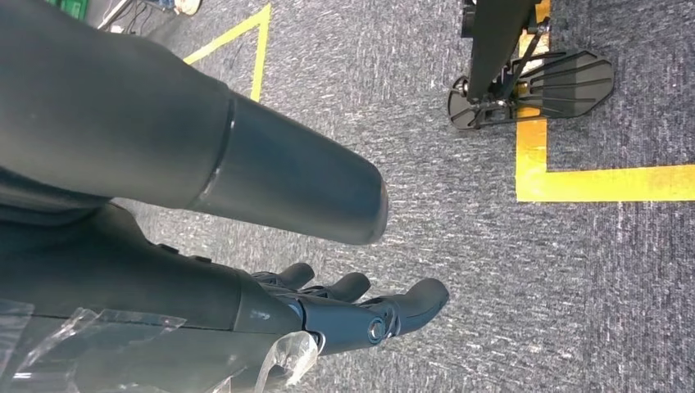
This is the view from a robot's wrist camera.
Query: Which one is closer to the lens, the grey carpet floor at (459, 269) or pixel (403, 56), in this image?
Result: grey carpet floor at (459, 269)
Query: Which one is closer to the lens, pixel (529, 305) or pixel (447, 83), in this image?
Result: pixel (529, 305)
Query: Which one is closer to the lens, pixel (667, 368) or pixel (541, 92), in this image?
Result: pixel (667, 368)
